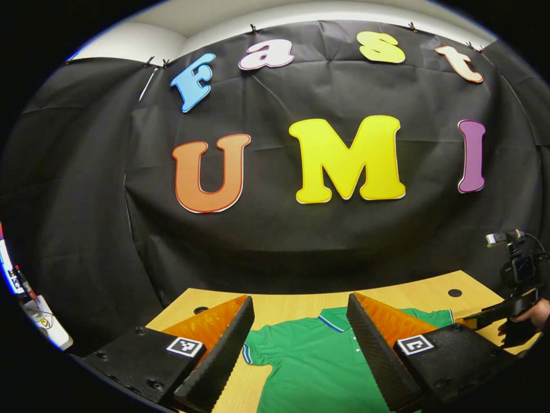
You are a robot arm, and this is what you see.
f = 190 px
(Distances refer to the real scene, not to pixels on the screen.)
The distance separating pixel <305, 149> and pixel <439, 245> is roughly 60.8 cm.
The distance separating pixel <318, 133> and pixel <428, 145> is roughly 37.5 cm.
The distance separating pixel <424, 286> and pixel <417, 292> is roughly 4.4 cm.
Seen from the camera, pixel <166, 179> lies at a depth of 57.6 cm.
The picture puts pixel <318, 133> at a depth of 47.5 cm.
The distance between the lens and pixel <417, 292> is 36.7 cm.
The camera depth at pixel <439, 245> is 44.9 cm.
